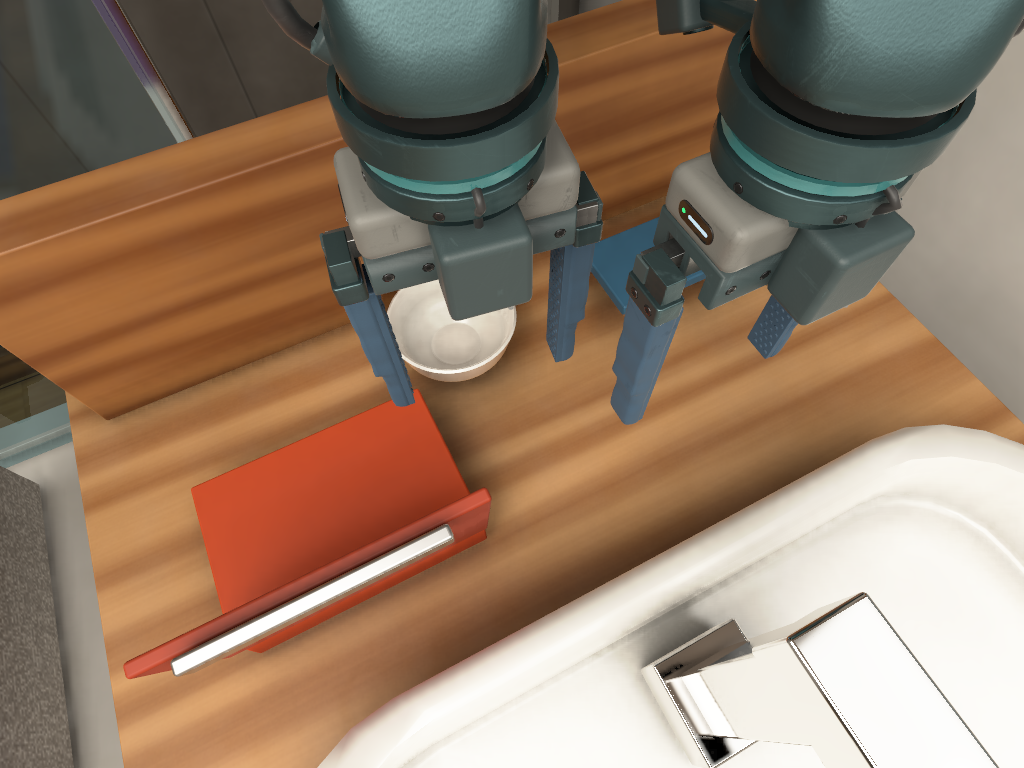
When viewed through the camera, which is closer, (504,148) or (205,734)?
(504,148)

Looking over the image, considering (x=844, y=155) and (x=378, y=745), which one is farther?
(x=378, y=745)

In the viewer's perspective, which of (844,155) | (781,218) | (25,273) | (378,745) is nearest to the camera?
(844,155)

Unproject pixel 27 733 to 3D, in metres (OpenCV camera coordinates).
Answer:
(-0.815, 0.588, 1.020)

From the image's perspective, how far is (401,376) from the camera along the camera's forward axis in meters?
0.30

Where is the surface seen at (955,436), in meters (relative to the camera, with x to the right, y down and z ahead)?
(0.287, 0.034, 0.393)

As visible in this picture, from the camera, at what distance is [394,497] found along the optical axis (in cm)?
43.3

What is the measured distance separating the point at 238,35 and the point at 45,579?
3.791ft

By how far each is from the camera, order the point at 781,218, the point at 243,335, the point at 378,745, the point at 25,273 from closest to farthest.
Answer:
the point at 781,218 < the point at 378,745 < the point at 25,273 < the point at 243,335

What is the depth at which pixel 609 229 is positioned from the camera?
617mm

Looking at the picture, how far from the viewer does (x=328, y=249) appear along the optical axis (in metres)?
0.23

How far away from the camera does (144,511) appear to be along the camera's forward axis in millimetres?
484

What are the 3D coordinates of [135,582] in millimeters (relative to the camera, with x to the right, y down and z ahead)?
(-284, 150, 458)

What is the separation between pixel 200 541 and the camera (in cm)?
47.2

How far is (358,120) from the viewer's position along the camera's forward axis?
171 millimetres

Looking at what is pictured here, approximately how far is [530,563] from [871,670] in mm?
279

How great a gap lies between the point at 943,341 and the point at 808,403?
595mm

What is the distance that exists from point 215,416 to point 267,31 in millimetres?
1022

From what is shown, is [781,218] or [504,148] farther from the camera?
[781,218]

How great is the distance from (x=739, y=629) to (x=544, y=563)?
14.5 cm

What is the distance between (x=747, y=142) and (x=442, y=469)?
319mm

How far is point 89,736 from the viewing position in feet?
3.71

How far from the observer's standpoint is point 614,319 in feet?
1.85
